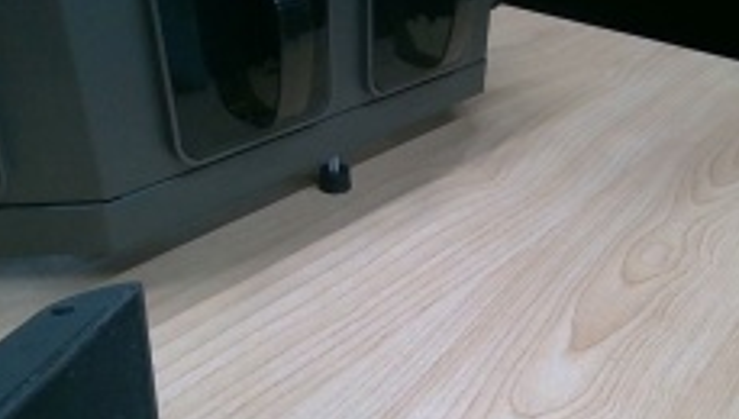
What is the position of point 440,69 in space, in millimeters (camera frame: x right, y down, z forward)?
(34, -66, 341)

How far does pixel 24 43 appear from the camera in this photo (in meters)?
0.202

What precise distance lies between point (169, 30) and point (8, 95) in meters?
0.050

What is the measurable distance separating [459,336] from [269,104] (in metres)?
0.104

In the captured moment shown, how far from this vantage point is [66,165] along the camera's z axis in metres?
0.218

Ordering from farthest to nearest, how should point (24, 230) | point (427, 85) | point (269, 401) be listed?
point (427, 85) → point (24, 230) → point (269, 401)

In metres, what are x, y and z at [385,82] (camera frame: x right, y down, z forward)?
(0.008, -0.056, 0.317)

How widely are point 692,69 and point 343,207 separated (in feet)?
1.159

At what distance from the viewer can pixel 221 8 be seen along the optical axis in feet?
0.769

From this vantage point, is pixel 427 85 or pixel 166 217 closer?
pixel 166 217

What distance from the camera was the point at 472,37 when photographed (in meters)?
0.372

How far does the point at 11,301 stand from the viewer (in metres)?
0.234

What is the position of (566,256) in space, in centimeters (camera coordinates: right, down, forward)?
(7.9, 1.9, 27.6)

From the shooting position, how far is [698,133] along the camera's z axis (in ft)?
1.326

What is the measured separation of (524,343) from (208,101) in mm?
133

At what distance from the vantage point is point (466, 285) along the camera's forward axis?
0.254m

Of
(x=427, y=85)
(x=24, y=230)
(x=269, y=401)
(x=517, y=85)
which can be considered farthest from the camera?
(x=517, y=85)

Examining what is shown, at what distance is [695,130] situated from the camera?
0.407m

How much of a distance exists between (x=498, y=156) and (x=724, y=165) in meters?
0.121

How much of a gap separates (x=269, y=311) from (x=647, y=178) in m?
0.209

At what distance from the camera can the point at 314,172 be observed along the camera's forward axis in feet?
1.077

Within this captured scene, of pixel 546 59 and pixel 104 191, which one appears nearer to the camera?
pixel 104 191

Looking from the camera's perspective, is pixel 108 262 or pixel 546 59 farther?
pixel 546 59
